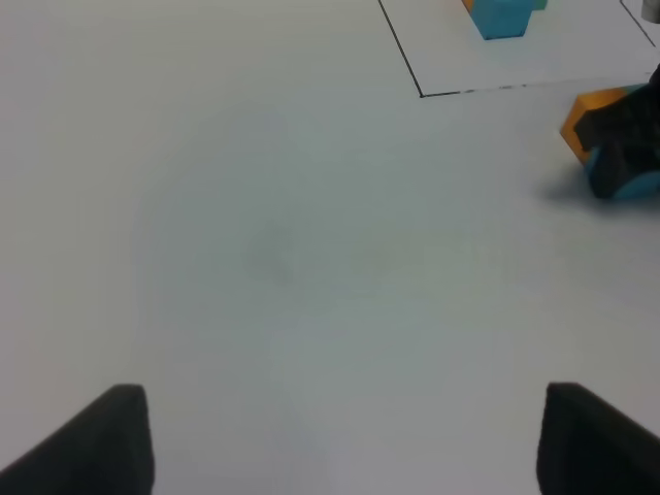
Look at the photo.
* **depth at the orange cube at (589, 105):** 48 centimetres.
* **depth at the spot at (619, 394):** 38 centimetres.
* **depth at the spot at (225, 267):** 42 centimetres.
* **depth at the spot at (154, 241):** 43 centimetres.
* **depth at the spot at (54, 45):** 54 centimetres.
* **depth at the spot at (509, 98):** 54 centimetres.
